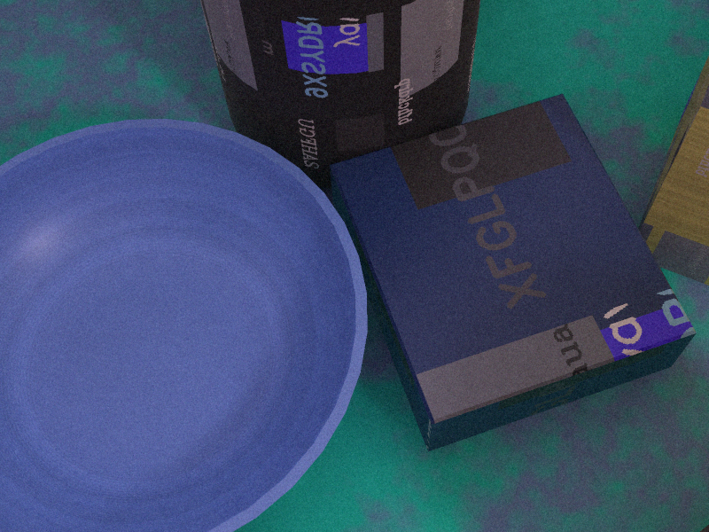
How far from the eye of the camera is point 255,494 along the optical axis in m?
0.23

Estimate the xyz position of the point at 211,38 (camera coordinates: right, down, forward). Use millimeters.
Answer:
(-41, -66, 268)

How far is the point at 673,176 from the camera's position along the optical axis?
244 mm

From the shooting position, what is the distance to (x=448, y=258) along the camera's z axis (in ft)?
0.84

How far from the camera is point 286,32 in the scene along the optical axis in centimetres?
23.1

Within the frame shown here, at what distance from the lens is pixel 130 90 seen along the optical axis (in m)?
0.32

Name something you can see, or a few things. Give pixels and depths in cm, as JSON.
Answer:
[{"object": "box", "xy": [505, 270], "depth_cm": 25.5}]

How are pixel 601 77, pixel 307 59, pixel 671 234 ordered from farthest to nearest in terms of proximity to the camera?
pixel 601 77 > pixel 671 234 > pixel 307 59

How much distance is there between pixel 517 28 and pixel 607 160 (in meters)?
0.06

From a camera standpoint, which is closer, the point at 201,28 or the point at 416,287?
the point at 416,287

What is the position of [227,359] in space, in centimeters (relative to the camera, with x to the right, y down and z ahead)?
(-3.7, 2.7, 27.0)

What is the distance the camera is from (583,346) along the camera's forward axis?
0.24 meters

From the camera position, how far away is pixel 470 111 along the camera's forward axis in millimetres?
312

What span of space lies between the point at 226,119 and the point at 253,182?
49 millimetres

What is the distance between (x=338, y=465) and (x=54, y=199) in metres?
0.12

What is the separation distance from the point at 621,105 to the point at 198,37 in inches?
5.87

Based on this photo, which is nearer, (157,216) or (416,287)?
(416,287)

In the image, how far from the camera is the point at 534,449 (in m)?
0.26
